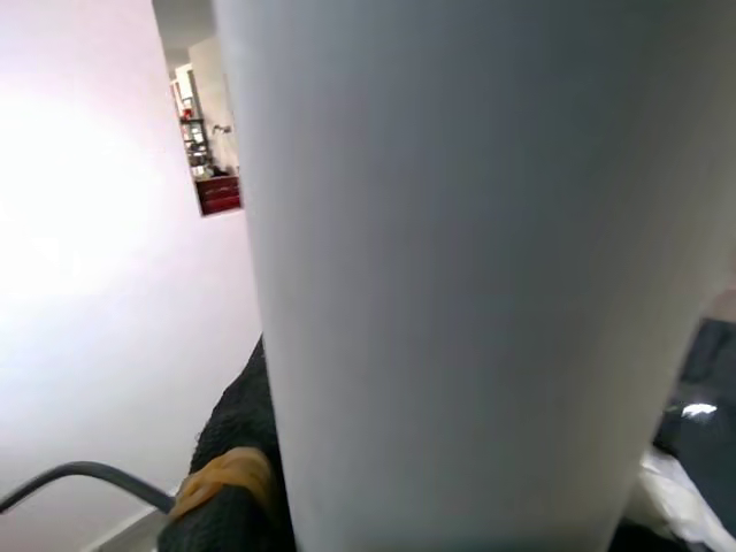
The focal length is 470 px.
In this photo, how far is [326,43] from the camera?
41mm

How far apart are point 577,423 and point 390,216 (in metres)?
0.03

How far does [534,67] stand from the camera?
4.0cm

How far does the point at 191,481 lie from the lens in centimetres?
6.8

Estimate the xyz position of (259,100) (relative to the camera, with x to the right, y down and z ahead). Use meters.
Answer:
(-0.011, -0.017, 0.047)

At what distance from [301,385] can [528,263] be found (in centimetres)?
3.1

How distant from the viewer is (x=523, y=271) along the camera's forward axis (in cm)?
4.5

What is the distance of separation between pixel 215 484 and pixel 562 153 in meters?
0.06

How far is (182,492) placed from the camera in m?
0.07

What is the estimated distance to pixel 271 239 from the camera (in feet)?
0.17

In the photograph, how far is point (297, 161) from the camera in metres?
0.05

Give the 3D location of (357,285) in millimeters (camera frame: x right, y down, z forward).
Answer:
(-1, 2, 49)

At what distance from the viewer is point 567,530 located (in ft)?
0.20

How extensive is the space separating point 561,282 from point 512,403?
1.5 cm

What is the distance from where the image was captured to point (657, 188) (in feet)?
0.14

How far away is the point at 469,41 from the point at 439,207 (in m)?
0.01

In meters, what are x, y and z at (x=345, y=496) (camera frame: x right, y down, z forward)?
(-0.003, 0.030, 0.061)
